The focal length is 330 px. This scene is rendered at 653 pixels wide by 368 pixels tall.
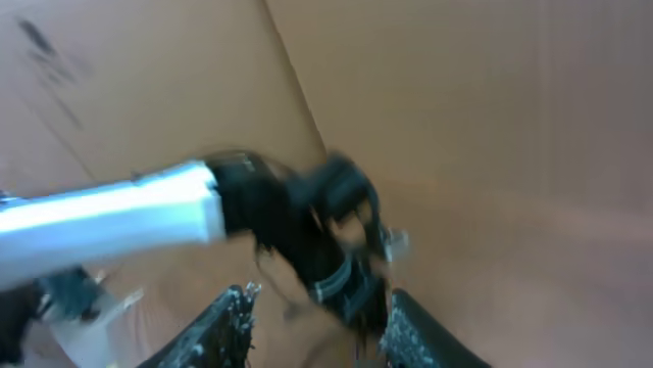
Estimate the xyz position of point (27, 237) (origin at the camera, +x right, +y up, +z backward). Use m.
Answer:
(-0.226, -0.042, -0.250)

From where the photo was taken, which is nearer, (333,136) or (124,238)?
(124,238)

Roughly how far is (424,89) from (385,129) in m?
0.179

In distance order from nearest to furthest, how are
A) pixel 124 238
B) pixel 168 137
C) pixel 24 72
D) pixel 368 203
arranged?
pixel 124 238, pixel 368 203, pixel 24 72, pixel 168 137

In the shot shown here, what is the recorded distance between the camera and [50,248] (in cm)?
25.8

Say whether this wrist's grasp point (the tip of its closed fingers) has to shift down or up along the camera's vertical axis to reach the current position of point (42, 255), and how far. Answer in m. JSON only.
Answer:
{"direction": "down", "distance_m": 0.022}

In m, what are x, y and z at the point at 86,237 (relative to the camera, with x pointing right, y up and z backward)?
(-0.193, -0.045, -0.266)

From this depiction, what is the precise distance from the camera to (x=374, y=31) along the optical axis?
0.702 metres

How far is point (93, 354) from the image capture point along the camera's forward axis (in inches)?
31.41

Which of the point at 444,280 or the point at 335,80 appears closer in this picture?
the point at 444,280

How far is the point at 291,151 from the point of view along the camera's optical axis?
1143 mm

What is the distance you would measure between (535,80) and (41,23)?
98.3cm

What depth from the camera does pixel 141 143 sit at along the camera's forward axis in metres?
0.858

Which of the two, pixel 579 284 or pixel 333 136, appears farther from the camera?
pixel 333 136

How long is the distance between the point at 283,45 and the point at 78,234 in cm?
91.4

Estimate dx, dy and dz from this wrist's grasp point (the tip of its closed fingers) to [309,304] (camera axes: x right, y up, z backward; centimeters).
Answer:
(-2.8, -20.8, -56.4)

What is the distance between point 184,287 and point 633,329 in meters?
0.888

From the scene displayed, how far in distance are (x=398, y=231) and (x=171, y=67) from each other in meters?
0.715

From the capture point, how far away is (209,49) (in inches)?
36.34

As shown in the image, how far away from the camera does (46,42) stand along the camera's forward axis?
0.716 metres

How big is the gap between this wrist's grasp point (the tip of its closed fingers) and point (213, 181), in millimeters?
230

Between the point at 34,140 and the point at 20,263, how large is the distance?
64.6 cm

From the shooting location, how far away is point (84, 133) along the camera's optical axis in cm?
77.9

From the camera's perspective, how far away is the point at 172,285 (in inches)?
35.36

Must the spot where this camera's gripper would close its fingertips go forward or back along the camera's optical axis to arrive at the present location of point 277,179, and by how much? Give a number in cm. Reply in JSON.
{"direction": "forward", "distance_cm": 23.1}

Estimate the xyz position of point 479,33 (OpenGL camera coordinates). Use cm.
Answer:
(26.1, 25.0, -55.4)

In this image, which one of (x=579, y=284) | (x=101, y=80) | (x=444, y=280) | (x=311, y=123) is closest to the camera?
(x=579, y=284)
